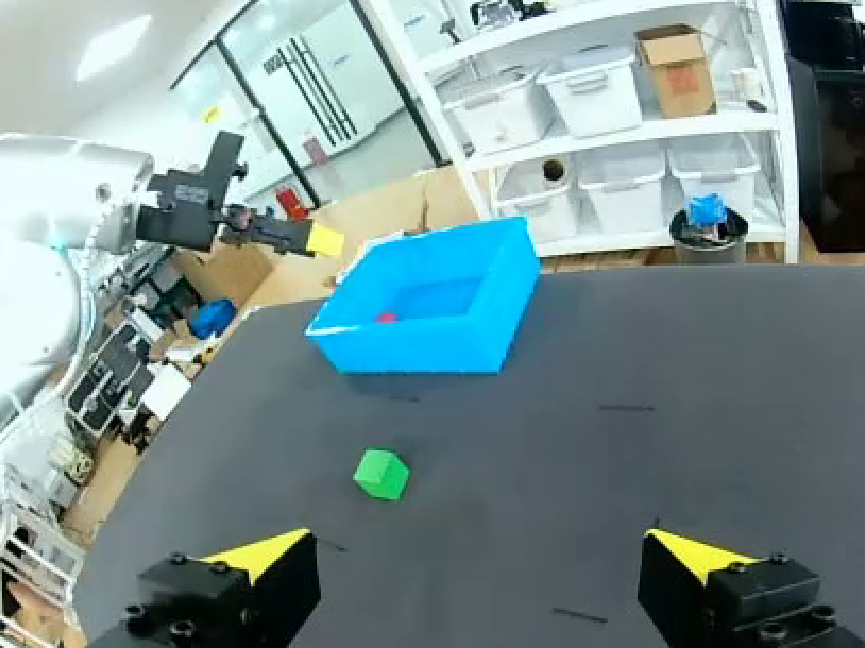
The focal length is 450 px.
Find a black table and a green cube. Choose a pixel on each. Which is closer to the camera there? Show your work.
Black table: at (736, 438), depth ≈ 28.1 cm
Green cube: at (379, 474), depth ≈ 34.7 cm
Compare the depths: 28.1 < 34.7
Closer: black table
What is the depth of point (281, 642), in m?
0.089
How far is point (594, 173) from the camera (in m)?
1.476
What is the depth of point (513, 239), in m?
0.429
